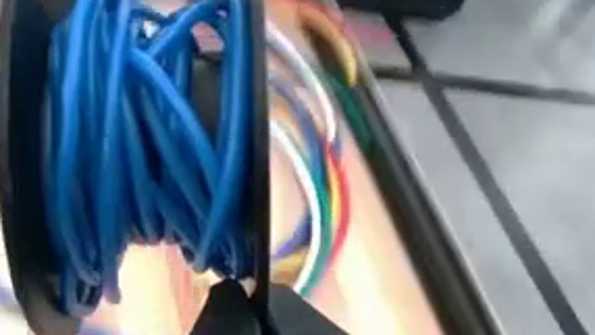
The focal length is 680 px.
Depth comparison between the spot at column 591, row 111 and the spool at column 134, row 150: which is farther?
the spot at column 591, row 111

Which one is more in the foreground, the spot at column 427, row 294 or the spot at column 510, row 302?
the spot at column 427, row 294

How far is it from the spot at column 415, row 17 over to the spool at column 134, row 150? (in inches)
92.8 in

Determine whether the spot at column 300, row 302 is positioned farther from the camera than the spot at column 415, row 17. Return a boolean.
false

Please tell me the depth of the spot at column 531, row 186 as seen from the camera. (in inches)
79.0 in

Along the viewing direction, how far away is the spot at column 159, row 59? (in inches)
4.1 in

